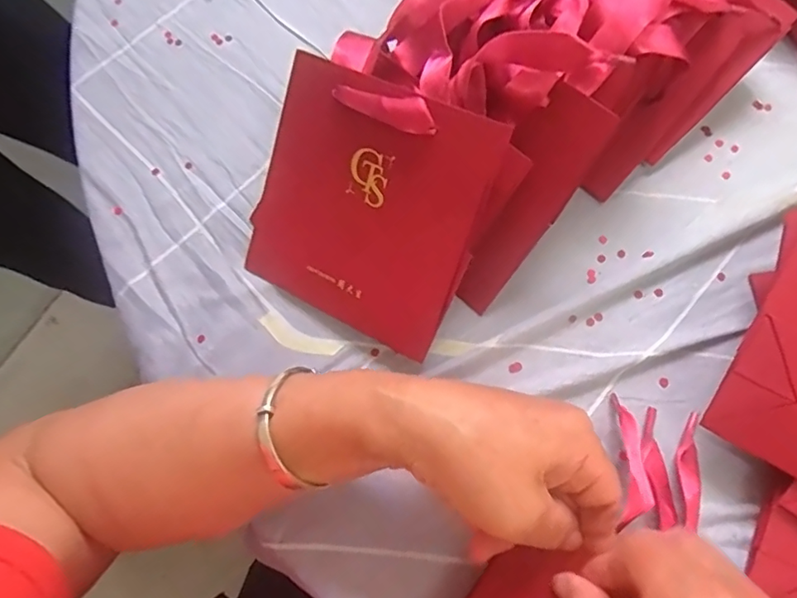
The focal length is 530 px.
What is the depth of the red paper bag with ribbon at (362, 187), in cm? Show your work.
Endpoints: (440, 103), (358, 331)
Physical size ~ 14.0 cm
Apparent size = sqrt((440 - 358)**2 + (331 - 103)**2) = 242 px
Depth = focal length * physical size / apparent size = 530 * 14.0 / 242 = 30.7 cm
